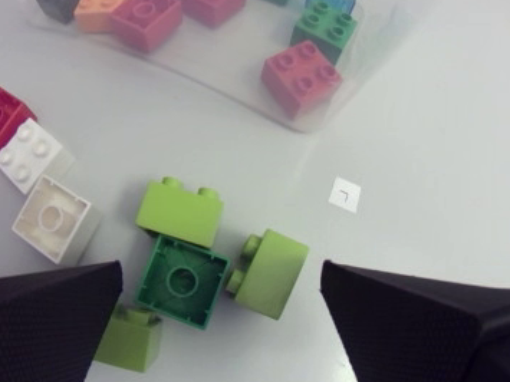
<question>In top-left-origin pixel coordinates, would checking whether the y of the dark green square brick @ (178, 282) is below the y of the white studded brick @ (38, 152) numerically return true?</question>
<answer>No</answer>
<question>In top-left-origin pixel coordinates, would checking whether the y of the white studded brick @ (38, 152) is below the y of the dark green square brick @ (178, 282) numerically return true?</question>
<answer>Yes</answer>
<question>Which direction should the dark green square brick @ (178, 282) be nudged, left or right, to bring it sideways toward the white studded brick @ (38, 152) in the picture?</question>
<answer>Left</answer>
